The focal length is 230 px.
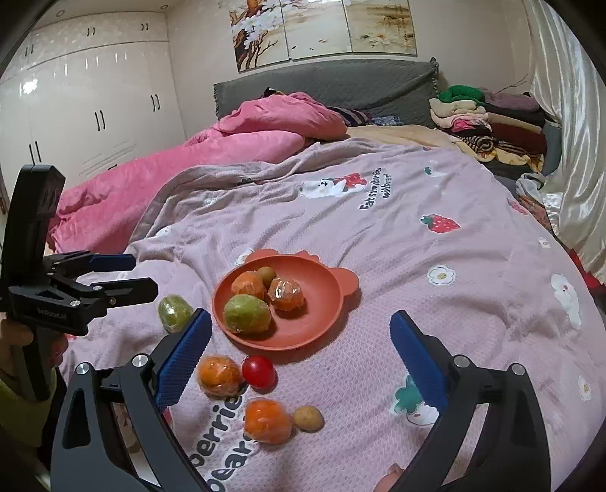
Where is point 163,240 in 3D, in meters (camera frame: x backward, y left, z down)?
(-0.390, 0.262, -0.017)

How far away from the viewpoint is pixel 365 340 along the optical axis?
200 mm

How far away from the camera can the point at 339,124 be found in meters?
0.996

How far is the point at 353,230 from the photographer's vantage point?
0.352 metres

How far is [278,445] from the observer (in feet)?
0.447

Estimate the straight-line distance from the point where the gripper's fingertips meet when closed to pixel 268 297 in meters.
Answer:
0.146

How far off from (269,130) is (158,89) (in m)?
2.299

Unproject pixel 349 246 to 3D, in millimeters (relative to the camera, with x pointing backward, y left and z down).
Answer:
(-319, -68, -3)

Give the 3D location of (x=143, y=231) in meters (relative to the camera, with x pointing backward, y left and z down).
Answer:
(-0.428, 0.346, -0.039)

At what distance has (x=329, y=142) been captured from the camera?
1029 millimetres

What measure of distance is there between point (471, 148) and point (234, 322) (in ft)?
5.172

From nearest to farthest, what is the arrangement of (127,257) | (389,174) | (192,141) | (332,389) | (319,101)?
(332,389) < (127,257) < (389,174) < (192,141) < (319,101)

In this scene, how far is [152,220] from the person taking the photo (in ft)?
1.426

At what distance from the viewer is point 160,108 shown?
1.995 meters

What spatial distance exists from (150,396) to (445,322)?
240 mm

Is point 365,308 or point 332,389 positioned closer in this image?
point 332,389

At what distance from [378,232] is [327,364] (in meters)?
0.218

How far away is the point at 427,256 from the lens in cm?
26.3

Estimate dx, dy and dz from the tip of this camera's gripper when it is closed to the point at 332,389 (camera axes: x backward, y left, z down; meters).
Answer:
(-0.040, -0.026, 0.082)

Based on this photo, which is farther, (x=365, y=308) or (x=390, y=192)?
(x=390, y=192)

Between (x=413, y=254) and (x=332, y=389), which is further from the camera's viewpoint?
(x=413, y=254)

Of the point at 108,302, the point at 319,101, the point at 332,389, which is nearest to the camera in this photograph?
the point at 108,302

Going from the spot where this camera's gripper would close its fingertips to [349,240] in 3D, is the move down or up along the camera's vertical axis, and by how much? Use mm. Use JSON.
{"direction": "up", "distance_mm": 49}

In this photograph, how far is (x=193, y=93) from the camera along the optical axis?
2.087 metres

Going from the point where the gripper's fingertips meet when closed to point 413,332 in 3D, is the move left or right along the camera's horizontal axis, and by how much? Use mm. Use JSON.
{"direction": "right", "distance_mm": 48}

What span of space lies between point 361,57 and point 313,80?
0.518m

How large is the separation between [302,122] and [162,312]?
0.924m
